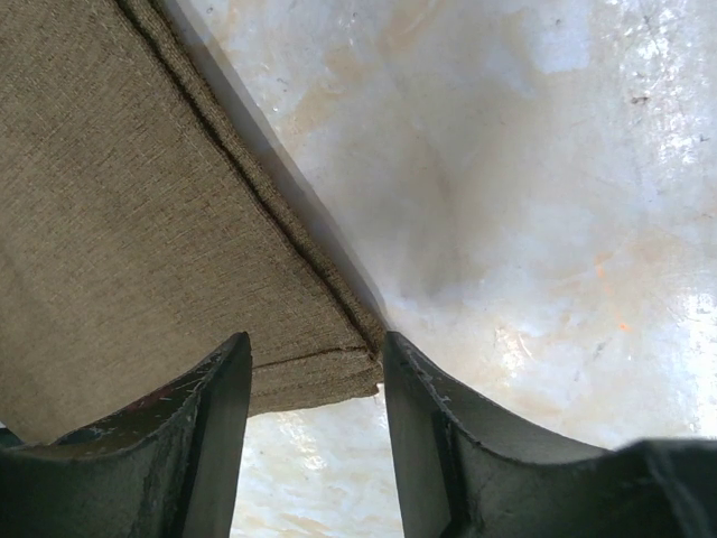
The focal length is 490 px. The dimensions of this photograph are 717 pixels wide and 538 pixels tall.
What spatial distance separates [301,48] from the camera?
123 millimetres

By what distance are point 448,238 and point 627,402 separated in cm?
8.5

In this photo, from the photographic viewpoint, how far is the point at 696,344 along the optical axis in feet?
0.479

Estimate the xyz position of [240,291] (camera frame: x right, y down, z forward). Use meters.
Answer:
(-0.044, 0.008, 0.177)

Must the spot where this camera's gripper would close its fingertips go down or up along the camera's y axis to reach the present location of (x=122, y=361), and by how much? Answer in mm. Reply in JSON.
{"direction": "down", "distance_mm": 23}

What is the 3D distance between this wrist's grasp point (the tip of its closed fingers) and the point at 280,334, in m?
0.041

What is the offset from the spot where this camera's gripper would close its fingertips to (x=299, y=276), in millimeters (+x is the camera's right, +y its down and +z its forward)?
(-7, -19, 16)

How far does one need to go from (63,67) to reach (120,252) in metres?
0.068

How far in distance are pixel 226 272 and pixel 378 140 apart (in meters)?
0.076

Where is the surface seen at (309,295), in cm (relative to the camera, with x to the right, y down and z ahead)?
(-1.7, 0.9, 16.8)

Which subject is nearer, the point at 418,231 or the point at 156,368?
the point at 418,231

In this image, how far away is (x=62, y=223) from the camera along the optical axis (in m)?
0.180

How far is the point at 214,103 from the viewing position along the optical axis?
0.136 meters

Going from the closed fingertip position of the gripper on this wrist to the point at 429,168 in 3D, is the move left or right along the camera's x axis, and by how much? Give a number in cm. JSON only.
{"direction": "right", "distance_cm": 3.2}

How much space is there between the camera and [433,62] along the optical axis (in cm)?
11.8

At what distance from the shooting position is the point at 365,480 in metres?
0.231

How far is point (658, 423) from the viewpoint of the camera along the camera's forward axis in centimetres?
16.7

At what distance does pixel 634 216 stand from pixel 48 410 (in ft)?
1.015

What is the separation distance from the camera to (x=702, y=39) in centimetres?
10.4

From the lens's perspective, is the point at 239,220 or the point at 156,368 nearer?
the point at 239,220

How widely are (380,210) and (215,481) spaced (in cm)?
8.6

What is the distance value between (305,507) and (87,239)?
0.589ft

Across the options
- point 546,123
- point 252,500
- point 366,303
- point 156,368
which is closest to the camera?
point 546,123

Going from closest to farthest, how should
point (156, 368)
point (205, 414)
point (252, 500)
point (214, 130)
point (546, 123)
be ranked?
point (205, 414) → point (546, 123) → point (214, 130) → point (156, 368) → point (252, 500)

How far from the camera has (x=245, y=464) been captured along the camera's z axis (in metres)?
0.251

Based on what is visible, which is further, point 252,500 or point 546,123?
point 252,500

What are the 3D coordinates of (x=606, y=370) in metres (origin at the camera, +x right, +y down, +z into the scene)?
(0.079, 0.033, 0.159)
